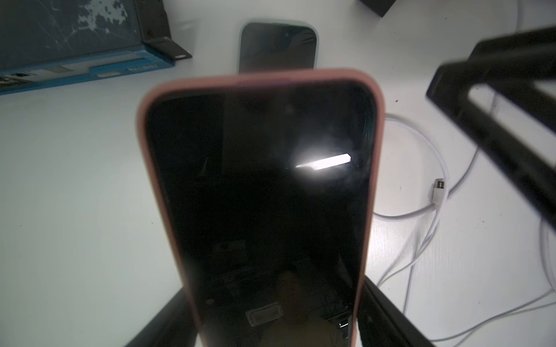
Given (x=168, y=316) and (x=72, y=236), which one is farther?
(x=72, y=236)

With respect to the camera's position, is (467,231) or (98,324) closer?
(467,231)

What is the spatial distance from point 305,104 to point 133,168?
0.229m

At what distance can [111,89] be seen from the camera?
0.203m

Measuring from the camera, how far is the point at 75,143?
214 millimetres

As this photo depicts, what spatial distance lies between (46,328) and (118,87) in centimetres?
30.7

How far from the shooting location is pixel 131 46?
15.4 cm

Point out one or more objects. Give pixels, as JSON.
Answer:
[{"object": "black screen", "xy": [259, 186]}, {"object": "white charging cable", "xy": [421, 210]}]

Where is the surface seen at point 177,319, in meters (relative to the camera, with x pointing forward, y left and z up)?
(0.071, 0.036, -0.050)

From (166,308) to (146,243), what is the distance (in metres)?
0.192

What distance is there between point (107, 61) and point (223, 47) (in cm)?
10.1

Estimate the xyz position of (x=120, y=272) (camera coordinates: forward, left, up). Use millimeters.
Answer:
(232, 189, -113)

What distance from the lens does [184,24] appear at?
0.623 ft

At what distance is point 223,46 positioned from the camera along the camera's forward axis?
19.1 centimetres

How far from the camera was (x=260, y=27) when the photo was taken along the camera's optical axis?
176mm

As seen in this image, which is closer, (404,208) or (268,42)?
(268,42)

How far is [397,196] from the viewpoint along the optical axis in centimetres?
19.9

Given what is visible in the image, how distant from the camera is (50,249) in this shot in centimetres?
23.4
